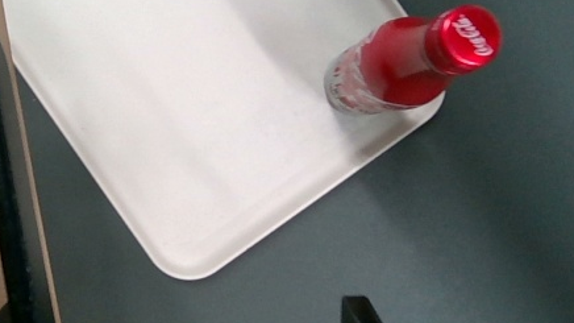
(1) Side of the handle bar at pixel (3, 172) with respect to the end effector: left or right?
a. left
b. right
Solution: a
